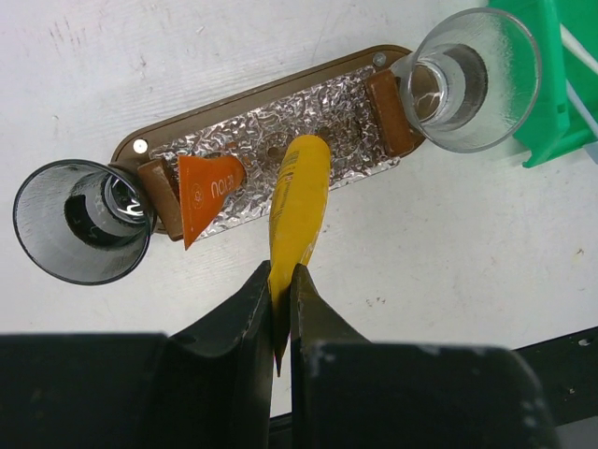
What's the straight distance from the surface at 480,131 over to the surface at 152,273?
(A) 6.4 inches
(B) 13.0 inches
B
The surface at 534,295 or the surface at 278,152: which one is farther away from the camera?
(A) the surface at 534,295
(B) the surface at 278,152
A
Estimate the camera's range to the surface at 152,273.
(A) 27.5 inches
(B) 89.2 inches
(C) 49.5 inches
(D) 15.2 inches
D
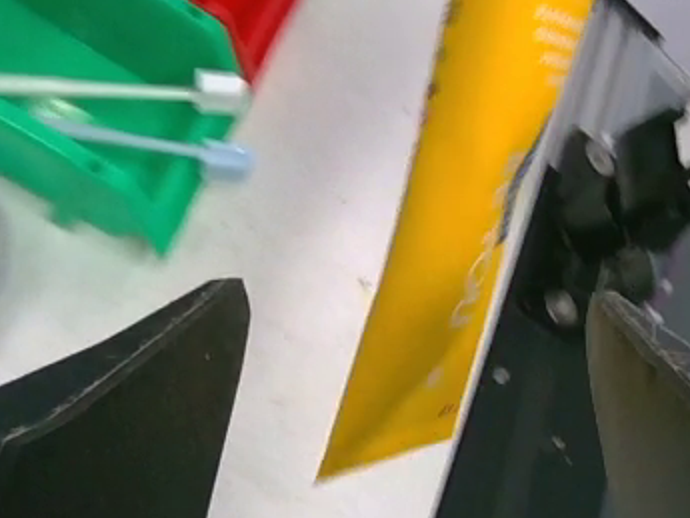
What's the straight distance from the surface at 113,487 over to the surface at 553,317?
(A) 36.2 inches
(B) 21.3 inches
B
The surface at 113,487 or the surface at 221,95: which one is farther away from the camera?
(A) the surface at 113,487
(B) the surface at 221,95
B
Estimate the camera's range to the surface at 223,361.
(A) 5.5 inches
(B) 17.8 inches
(C) 31.8 inches
(D) 9.9 inches
A
